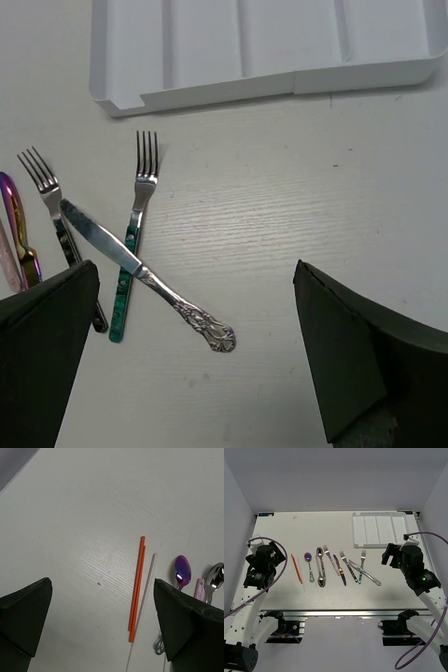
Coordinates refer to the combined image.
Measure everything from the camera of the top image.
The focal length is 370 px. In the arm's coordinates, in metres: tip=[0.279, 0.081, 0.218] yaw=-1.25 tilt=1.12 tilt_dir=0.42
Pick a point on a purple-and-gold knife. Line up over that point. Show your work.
Purple-and-gold knife: pixel (16, 220)
Spot straight below the gripper: (247, 294)
Offset right in the image ≈ -0.253 m
Offset up in the image ≈ 0.079 m
Image right, in the arm's axes = (cos(yaw), sin(yaw)) = (cos(-1.25), sin(-1.25)) = (0.315, -0.949)
Image up, in the arm's axes = (-sin(yaw), cos(yaw)) = (0.949, 0.315)
Move = offset right · image right + offset up · image up = -0.253 · (0.315, -0.949) + 0.079 · (0.949, 0.315) = (-0.005, 0.265) m
Goal = tip + move = (0.279, 0.081) + (-0.005, 0.265) = (0.274, 0.346) m
Length of the move = √((-0.005)² + 0.265²) = 0.265 m
Lined up to begin with (within 0.02 m)? 0.265 ≥ 0.02, so no
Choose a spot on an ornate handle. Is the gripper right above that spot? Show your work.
Ornate handle: pixel (146, 274)
Spot straight below the gripper: (247, 294)
Offset right in the image ≈ -0.099 m
Offset up in the image ≈ 0.018 m
Image right, in the arm's axes = (cos(yaw), sin(yaw)) = (cos(-1.25), sin(-1.25)) = (0.315, -0.949)
Image up, in the arm's axes = (-sin(yaw), cos(yaw)) = (0.949, 0.315)
Move = offset right · image right + offset up · image up = -0.099 · (0.315, -0.949) + 0.018 · (0.949, 0.315) = (-0.014, 0.100) m
Goal = tip + move = (0.279, 0.081) + (-0.014, 0.100) = (0.265, 0.181) m
Length of the move = √((-0.014)² + 0.100²) = 0.101 m
Lined up (within 0.02 m)? 0.101 ≥ 0.02, so no
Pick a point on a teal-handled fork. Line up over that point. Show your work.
Teal-handled fork: pixel (134, 242)
Spot straight below the gripper: (247, 294)
Offset right in the image ≈ -0.112 m
Offset up in the image ≈ 0.050 m
Image right, in the arm's axes = (cos(yaw), sin(yaw)) = (cos(-1.25), sin(-1.25)) = (0.315, -0.949)
Image up, in the arm's axes = (-sin(yaw), cos(yaw)) = (0.949, 0.315)
Move = offset right · image right + offset up · image up = -0.112 · (0.315, -0.949) + 0.050 · (0.949, 0.315) = (0.012, 0.122) m
Goal = tip + move = (0.279, 0.081) + (0.012, 0.122) = (0.291, 0.203) m
Length of the move = √(0.012² + 0.122²) = 0.123 m
Lined up to begin with (within 0.02 m)? 0.123 ≥ 0.02, so no
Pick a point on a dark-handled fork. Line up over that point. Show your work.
Dark-handled fork: pixel (53, 200)
Spot straight below the gripper: (247, 294)
Offset right in the image ≈ -0.212 m
Offset up in the image ≈ 0.101 m
Image right, in the arm's axes = (cos(yaw), sin(yaw)) = (cos(-1.25), sin(-1.25)) = (0.315, -0.949)
Image up, in the arm's axes = (-sin(yaw), cos(yaw)) = (0.949, 0.315)
Move = offset right · image right + offset up · image up = -0.212 · (0.315, -0.949) + 0.101 · (0.949, 0.315) = (0.029, 0.233) m
Goal = tip + move = (0.279, 0.081) + (0.029, 0.233) = (0.308, 0.314) m
Length of the move = √(0.029² + 0.233²) = 0.235 m
Lined up to begin with (within 0.02 m)? 0.235 ≥ 0.02, so no
